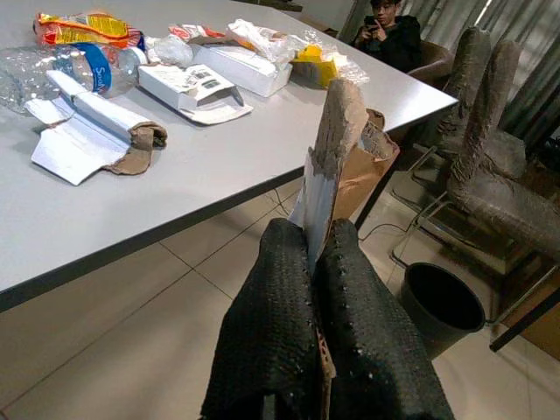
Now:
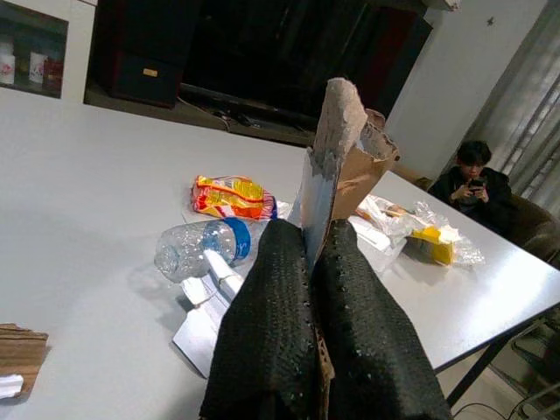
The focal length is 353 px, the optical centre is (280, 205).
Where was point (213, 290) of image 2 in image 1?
[70, 111]
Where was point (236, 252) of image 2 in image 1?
[95, 79]
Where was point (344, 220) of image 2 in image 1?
on the gripper
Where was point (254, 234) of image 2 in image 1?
[112, 59]
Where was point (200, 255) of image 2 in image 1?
[45, 78]
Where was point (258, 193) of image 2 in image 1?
[121, 29]
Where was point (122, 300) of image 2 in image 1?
out of view
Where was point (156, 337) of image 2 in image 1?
[11, 161]
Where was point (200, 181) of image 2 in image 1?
[44, 19]
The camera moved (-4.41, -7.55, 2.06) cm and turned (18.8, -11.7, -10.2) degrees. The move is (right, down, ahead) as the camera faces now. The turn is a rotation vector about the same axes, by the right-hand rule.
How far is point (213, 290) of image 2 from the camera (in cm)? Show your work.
Match in image 1: (70, 111)
Lens distortion: small
Corrected for the turn = (70, 111) rotated by (-18.8, 11.7, 10.2) degrees = (172, 207)
Disparity in y = 207 - 290 = -83 px
Pixels from centre = 207 - 205 = 2 px
Depth = (focal length * move down - pixels from centre * move ahead) / disparity = (353 * (-7.55) - 2 * 2.06) / (-83) = (-2665.15 - 4.12) / (-83) = -2669.27 / (-83) = 32.2 cm
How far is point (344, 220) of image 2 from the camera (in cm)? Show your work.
Match in image 1: it moves with the camera, so can't triangulate
Estimated depth: about 8.8 cm
